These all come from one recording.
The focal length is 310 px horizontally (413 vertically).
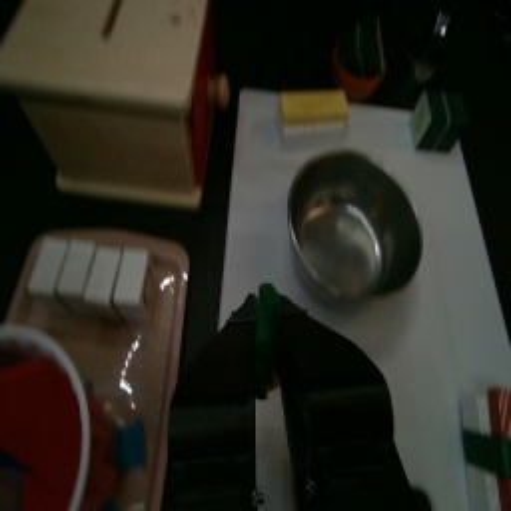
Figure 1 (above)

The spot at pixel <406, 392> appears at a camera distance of 26.9 cm.
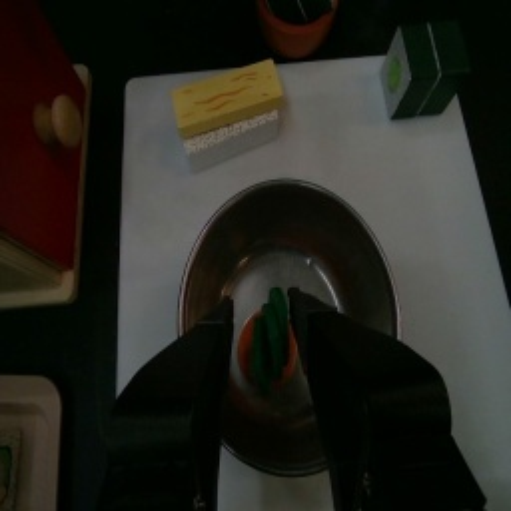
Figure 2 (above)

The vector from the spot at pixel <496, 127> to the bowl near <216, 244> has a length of 23.9 cm.
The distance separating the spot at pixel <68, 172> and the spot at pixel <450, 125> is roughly 29.5 cm.
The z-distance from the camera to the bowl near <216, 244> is 19.5 cm.
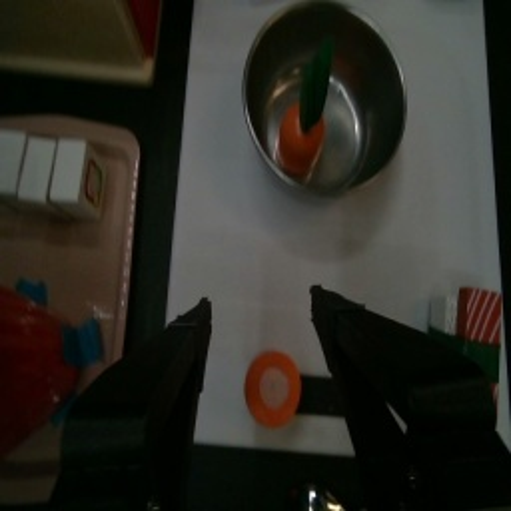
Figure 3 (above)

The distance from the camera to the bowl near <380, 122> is 25.0 cm.
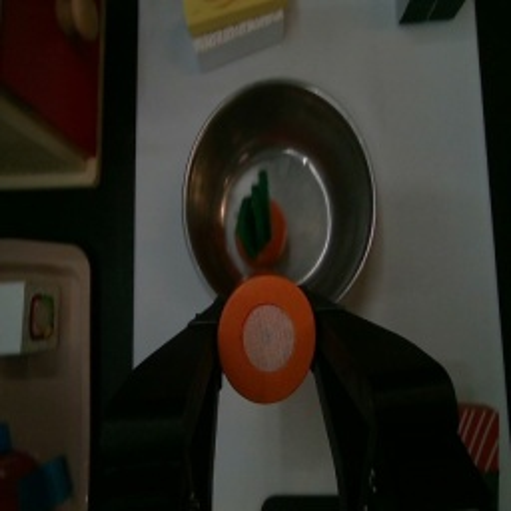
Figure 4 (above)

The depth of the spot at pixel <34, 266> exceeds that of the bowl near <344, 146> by 3.9 cm.
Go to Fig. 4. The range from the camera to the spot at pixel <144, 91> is 25.9 cm.
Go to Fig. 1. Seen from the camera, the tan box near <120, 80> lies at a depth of 24.0 cm.
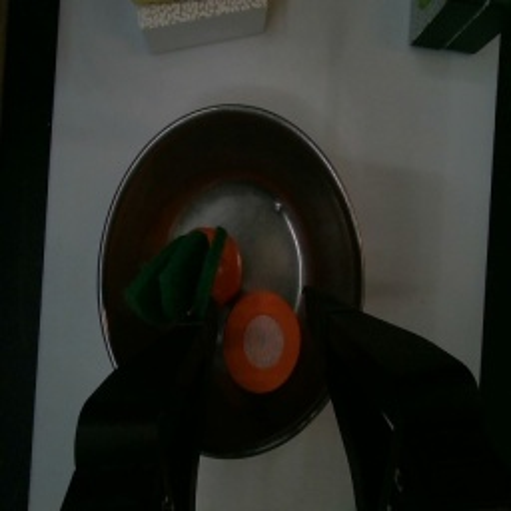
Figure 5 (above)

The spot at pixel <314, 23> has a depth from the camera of 19.2 cm.
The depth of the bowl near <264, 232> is 18.9 cm.
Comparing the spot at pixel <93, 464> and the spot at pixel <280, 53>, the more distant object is the spot at pixel <280, 53>.
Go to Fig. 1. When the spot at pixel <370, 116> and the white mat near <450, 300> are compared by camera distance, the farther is the spot at pixel <370, 116>.
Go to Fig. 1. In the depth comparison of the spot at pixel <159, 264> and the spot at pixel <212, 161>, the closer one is the spot at pixel <159, 264>.
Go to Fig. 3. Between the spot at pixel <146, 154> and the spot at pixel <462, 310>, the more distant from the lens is the spot at pixel <146, 154>.
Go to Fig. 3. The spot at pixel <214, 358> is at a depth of 25.2 cm.
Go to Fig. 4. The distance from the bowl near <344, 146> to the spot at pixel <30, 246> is 25.3 cm.
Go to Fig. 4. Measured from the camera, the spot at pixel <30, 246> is 25.4 cm away.
